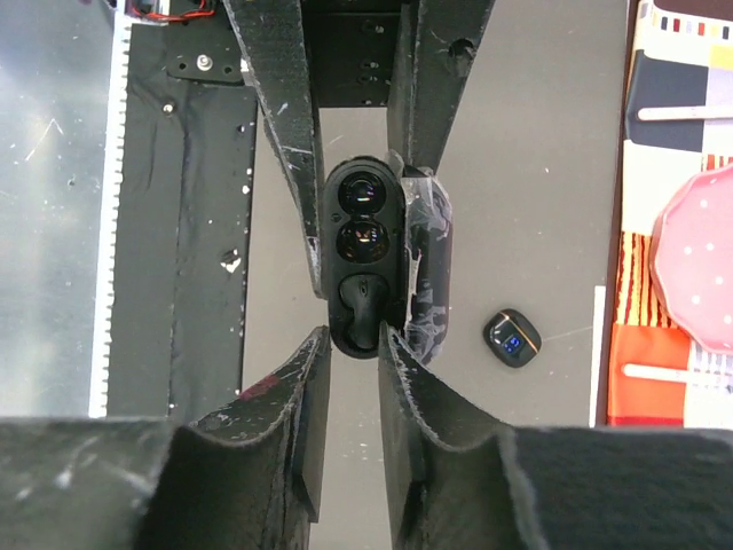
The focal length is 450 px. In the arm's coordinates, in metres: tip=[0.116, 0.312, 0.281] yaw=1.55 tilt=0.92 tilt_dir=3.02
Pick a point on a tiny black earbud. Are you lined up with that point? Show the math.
Tiny black earbud: at (364, 303)
Spot straight below the gripper: (355, 339)
Error right in the image ≈ 0.003 m
Error up in the image ≈ 0.012 m
Image right, in the arm's axes = (cos(yaw), sin(yaw)) = (cos(1.55), sin(1.55)) = (0.021, 1.000)
Image up, in the arm's axes = (-sin(yaw), cos(yaw)) = (-1.000, 0.021)
Move = error right · image right + error up · image up = 0.003 · (0.021, 1.000) + 0.012 · (-1.000, 0.021) = (-0.012, 0.003) m
Goal = tip + move = (0.116, 0.312) + (-0.012, 0.003) = (0.104, 0.315) m
Distance to move = √((-0.012)² + 0.003²) = 0.012 m
Lined up (within 0.02 m)? 0.012 < 0.02, so yes
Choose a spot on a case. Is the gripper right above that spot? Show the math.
Case: at (345, 172)
Spot straight below the gripper: (355, 339)
Error right in the image ≈ -0.005 m
Error up in the image ≈ 0.052 m
Image right, in the arm's axes = (cos(yaw), sin(yaw)) = (cos(1.55), sin(1.55)) = (0.021, 1.000)
Image up, in the arm's axes = (-sin(yaw), cos(yaw)) = (-1.000, 0.021)
Move = error right · image right + error up · image up = -0.005 · (0.021, 1.000) + 0.052 · (-1.000, 0.021) = (-0.052, -0.004) m
Goal = tip + move = (0.116, 0.312) + (-0.052, -0.004) = (0.064, 0.308) m
Distance to move = √((-0.052)² + (-0.004)²) = 0.052 m
Lined up (within 0.02 m)? 0.052 ≥ 0.02, so no
